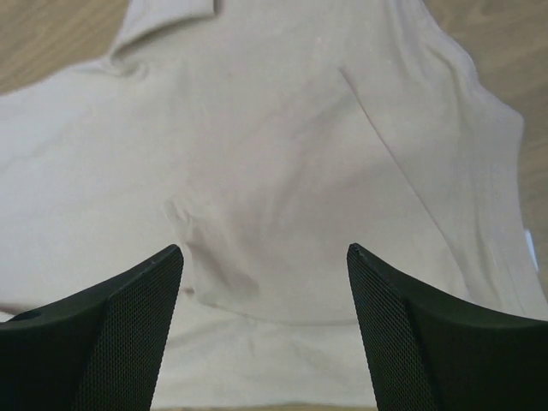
gap fingertips the cloth at column 267, row 134:
133 mm.
